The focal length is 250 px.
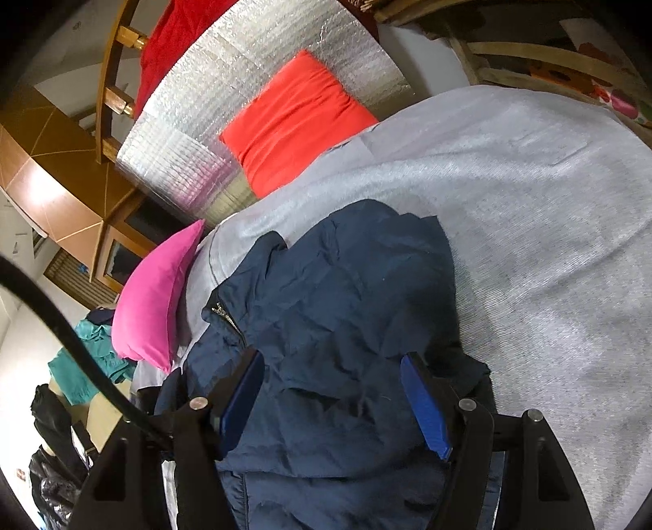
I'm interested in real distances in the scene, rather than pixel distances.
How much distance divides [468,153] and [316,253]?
21.0 centimetres

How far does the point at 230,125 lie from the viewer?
63.8cm

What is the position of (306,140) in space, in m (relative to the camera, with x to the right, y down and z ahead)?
(-0.059, -0.365, 0.548)

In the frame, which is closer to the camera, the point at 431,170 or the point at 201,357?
the point at 431,170

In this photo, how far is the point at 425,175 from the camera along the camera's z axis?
250 millimetres

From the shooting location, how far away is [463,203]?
20.3 cm

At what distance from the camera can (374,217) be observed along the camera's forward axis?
216 millimetres

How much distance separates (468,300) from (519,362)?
0.06 m

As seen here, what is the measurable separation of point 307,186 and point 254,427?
396 mm

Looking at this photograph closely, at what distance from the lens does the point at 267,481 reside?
0.541 ft

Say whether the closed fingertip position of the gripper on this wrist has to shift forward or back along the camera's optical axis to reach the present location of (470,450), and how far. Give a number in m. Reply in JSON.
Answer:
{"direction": "back", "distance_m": 0.077}

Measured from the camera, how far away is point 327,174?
42.5 centimetres

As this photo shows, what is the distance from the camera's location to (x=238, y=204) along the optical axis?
912 millimetres

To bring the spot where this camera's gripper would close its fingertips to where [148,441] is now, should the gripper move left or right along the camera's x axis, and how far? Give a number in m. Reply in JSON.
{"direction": "left", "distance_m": 0.061}

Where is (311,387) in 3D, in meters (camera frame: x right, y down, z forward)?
(-0.014, 0.078, 0.183)

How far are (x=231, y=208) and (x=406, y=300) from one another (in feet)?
3.09

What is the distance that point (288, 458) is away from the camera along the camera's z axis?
158mm

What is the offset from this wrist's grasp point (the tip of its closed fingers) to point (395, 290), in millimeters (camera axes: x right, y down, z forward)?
(42, -34, 35)

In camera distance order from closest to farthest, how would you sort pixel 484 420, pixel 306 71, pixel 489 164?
pixel 484 420 < pixel 489 164 < pixel 306 71

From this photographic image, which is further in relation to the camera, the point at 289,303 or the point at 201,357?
the point at 201,357

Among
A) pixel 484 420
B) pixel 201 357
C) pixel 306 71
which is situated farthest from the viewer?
pixel 306 71

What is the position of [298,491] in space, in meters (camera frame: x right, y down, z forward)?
(-0.024, 0.153, 0.141)

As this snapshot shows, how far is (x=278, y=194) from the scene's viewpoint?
546mm

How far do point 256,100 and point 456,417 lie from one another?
83.3 centimetres

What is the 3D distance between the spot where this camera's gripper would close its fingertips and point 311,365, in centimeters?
7.4

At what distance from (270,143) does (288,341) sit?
0.58 m

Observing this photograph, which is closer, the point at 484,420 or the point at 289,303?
the point at 484,420
